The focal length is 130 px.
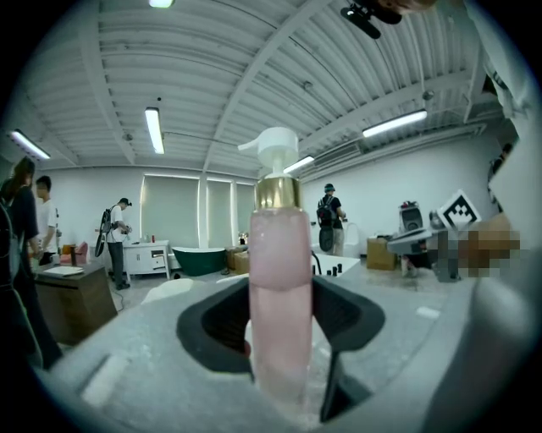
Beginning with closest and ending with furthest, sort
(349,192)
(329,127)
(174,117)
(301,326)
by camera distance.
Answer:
(301,326)
(174,117)
(329,127)
(349,192)

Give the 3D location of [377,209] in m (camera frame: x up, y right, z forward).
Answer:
(0.120, 2.764, 2.901)

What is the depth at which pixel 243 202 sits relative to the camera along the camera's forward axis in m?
4.33

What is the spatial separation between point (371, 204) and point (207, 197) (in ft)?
15.49

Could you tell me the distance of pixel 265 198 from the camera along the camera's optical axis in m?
0.09

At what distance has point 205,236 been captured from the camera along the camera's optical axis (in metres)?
3.35

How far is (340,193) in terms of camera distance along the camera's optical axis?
12.271 ft

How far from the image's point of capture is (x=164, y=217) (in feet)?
9.09

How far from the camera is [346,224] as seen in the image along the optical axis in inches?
130.62

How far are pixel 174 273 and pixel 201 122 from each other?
130.71 inches

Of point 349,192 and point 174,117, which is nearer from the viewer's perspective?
point 174,117

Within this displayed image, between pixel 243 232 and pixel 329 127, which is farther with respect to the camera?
pixel 243 232

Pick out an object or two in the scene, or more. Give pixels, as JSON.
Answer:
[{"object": "gold ring", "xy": [277, 194]}]

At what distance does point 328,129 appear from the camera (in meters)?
2.20

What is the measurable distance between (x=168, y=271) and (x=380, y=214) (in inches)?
213.62

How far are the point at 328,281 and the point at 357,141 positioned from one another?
12.269 ft

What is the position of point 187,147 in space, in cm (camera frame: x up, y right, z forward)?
(157.4, -206.4, 247.5)

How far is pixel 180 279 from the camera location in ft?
4.92
